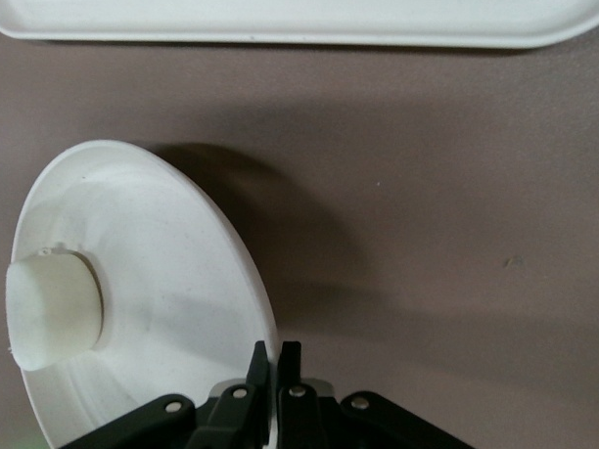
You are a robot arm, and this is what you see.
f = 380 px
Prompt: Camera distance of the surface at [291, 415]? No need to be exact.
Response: roughly 104 mm

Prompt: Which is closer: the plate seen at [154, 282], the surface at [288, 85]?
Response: the surface at [288, 85]

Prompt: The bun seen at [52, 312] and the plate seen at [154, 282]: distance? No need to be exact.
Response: roughly 61 mm

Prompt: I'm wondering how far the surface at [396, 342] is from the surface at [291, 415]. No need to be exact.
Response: roughly 100 mm

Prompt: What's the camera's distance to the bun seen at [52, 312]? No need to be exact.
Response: roughly 221 mm

